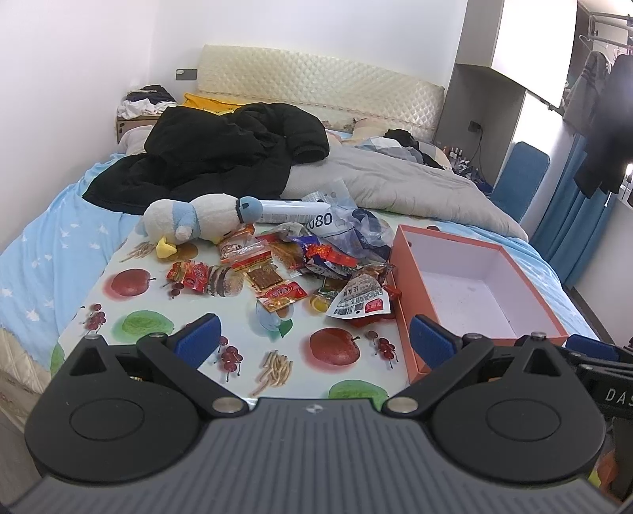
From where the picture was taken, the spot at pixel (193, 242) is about 64.2 centimeters away.
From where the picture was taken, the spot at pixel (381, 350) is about 48.1 centimeters away.
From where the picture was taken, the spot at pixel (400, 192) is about 97.0 centimeters away.
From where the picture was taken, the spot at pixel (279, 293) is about 55.9 centimeters away.
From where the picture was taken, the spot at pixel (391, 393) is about 40.6 centimeters away.
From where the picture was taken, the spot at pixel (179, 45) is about 166.1 centimeters away.
